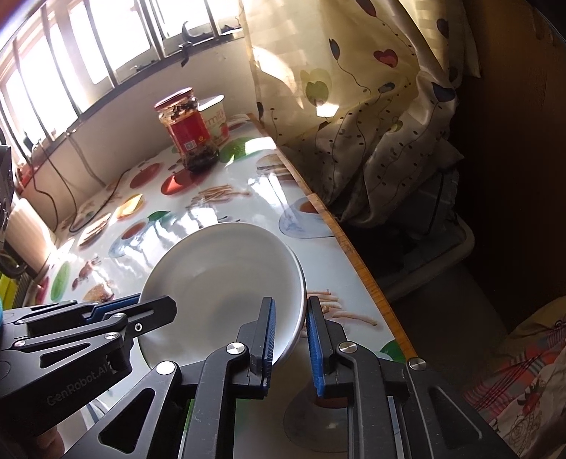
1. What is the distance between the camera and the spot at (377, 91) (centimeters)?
34.1 centimeters
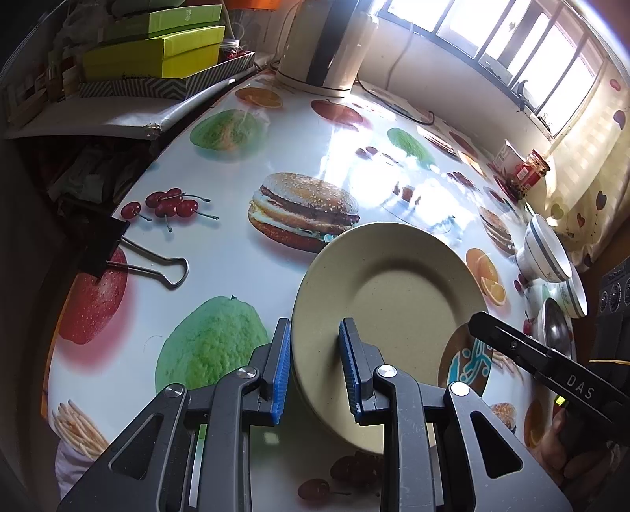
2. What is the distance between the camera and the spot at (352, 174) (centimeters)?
23.7 centimeters
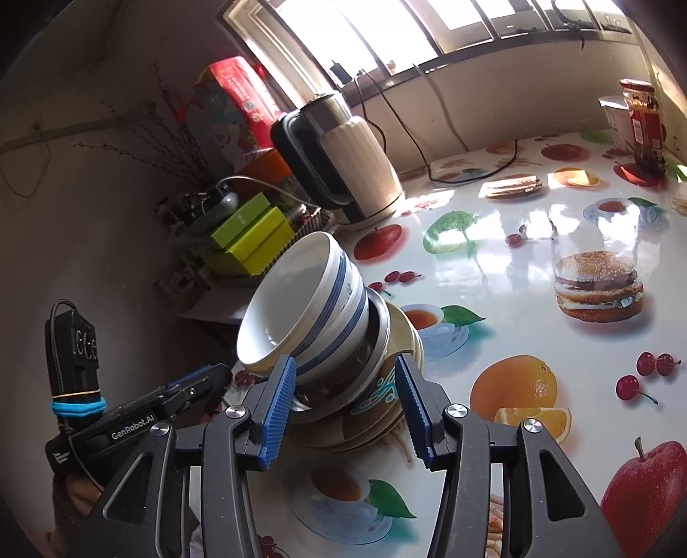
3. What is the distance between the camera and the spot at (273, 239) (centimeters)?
54.2 centimeters
